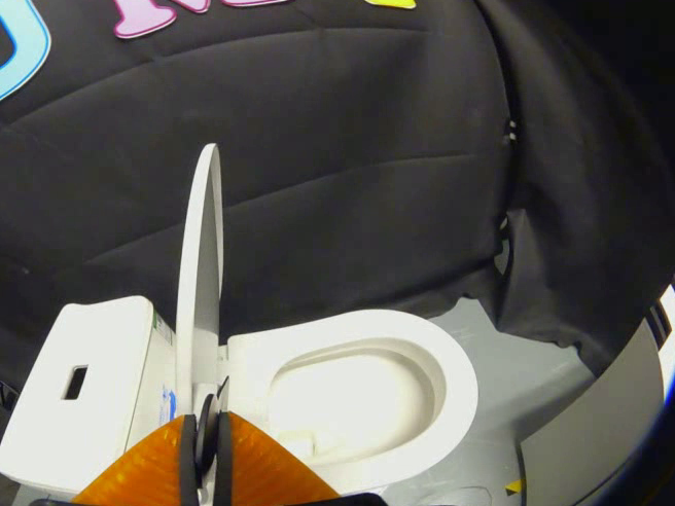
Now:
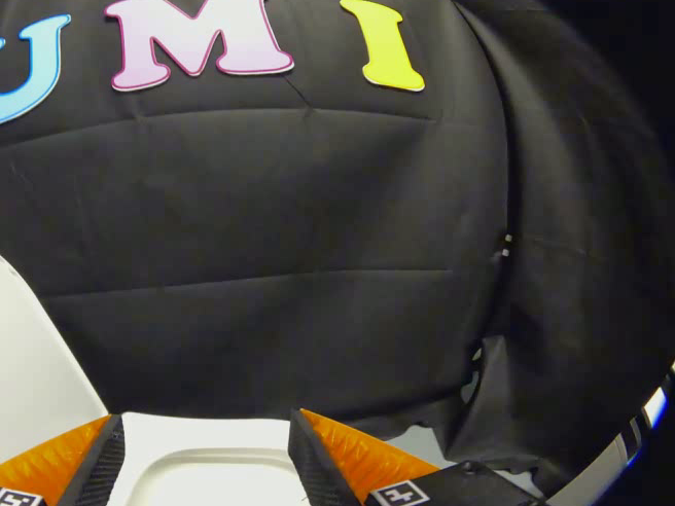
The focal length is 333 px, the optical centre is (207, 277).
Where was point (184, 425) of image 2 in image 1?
[286, 333]
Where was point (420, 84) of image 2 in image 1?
[411, 3]
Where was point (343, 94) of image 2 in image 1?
[347, 14]
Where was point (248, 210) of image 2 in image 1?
[288, 125]
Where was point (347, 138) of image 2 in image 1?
[360, 50]
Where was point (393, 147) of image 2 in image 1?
[401, 55]
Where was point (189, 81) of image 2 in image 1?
[198, 18]
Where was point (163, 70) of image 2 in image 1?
[166, 12]
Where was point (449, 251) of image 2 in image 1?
[464, 140]
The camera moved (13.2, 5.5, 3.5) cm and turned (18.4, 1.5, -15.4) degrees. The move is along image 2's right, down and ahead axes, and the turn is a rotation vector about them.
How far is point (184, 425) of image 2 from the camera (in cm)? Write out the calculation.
Same point in image 1: (286, 333)
Lens distortion: too large to triangulate
Depth ≈ 52.5 cm
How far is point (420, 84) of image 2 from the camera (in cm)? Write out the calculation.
Same point in image 1: (411, 3)
Lens distortion: too large to triangulate
Depth ≈ 48.2 cm
